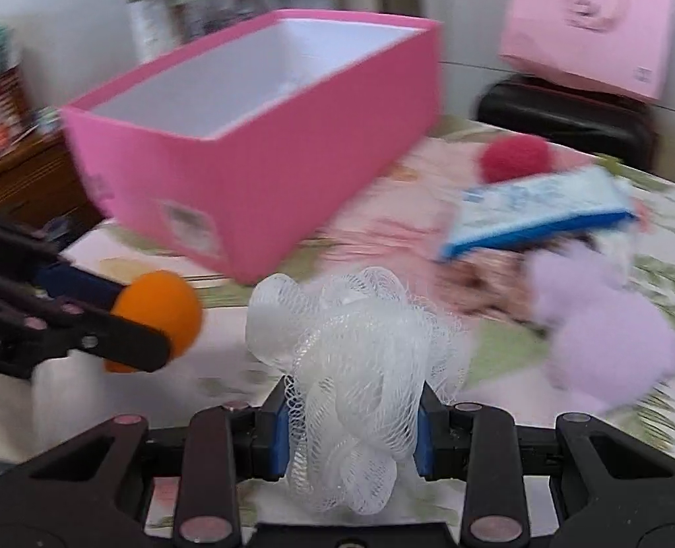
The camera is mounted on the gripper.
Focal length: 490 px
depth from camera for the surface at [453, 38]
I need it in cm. 102.7 centimeters.
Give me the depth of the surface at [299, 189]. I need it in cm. 32.9 centimeters.
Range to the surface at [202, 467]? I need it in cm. 7.1 centimeters.
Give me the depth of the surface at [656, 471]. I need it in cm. 6.4 centimeters.
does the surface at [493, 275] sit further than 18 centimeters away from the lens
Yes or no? Yes.
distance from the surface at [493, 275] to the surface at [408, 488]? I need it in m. 0.127 meters.
